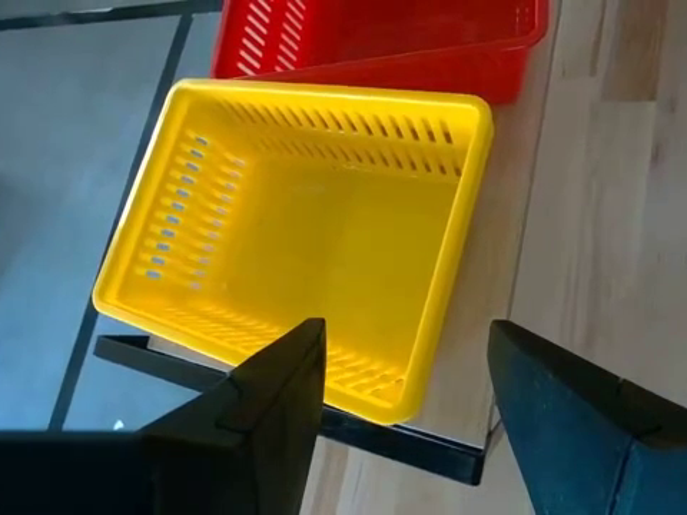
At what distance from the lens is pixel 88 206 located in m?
1.848

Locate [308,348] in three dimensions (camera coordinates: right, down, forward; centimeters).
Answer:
(-0.6, 1.7, 8.7)

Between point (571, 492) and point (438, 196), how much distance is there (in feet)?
0.554

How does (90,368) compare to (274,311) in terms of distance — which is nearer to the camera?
(274,311)

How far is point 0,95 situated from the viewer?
2303 millimetres

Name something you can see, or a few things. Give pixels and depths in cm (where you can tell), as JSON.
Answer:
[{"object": "yellow basket", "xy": [301, 243]}, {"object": "shelf", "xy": [407, 447], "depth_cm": 17.2}]

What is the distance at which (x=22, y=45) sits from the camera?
91.77 inches

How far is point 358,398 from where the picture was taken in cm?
15.6

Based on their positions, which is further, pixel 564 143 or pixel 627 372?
pixel 564 143

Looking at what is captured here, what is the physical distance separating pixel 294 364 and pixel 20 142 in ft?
8.374

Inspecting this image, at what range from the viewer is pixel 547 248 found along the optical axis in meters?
0.336

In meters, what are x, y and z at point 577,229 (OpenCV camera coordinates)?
(0.173, -0.021, 0.330)

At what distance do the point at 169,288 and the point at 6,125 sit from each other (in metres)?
2.528

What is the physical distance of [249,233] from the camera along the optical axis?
0.862 feet

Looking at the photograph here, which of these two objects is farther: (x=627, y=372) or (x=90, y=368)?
(x=90, y=368)

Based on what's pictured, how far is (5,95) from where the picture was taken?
228.5 centimetres

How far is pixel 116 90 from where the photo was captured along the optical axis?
1.949 m

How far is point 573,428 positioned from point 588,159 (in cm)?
32.5
